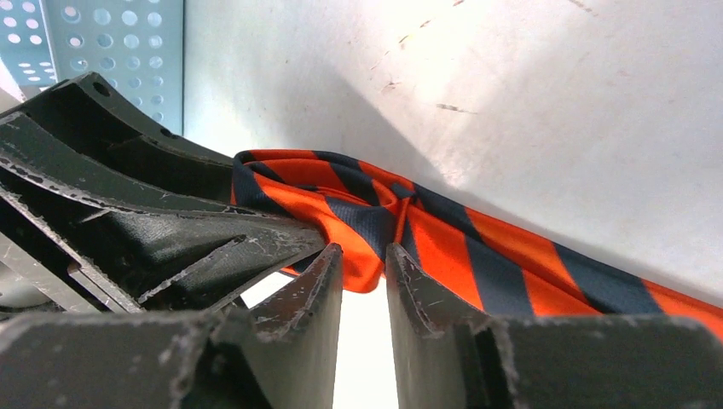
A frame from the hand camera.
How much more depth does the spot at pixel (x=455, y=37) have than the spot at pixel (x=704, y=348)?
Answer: 0.104 m.
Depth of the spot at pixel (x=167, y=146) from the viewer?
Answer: 0.172 m.
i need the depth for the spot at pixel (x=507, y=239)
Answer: 0.140 m.
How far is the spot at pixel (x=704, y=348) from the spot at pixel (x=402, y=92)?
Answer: 0.141 m.
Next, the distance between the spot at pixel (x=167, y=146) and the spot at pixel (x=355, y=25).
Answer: 0.104 m.
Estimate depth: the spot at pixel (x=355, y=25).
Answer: 0.165 m.
